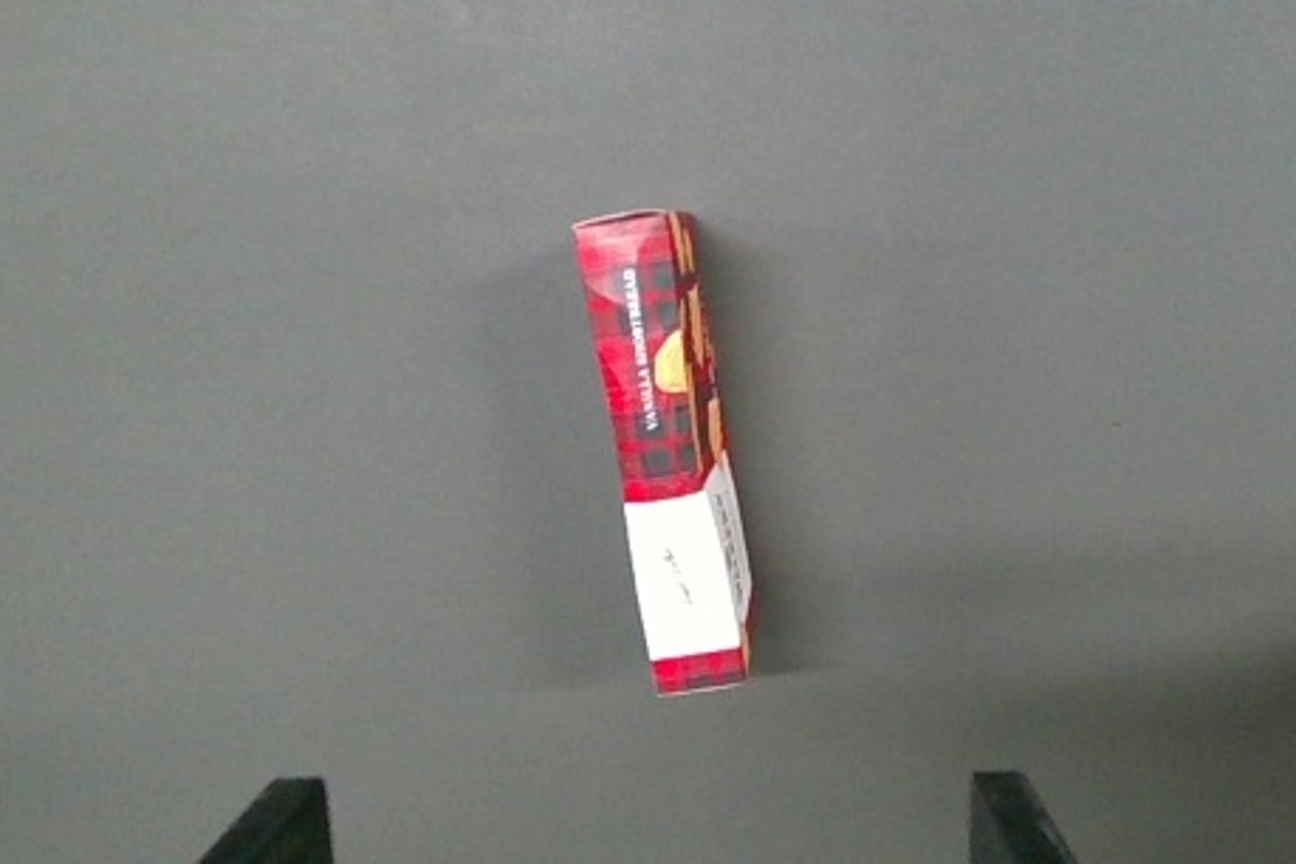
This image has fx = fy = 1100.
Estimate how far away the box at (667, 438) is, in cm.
48.2
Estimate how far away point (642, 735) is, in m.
0.605
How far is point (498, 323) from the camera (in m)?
0.567
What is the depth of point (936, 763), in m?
0.601
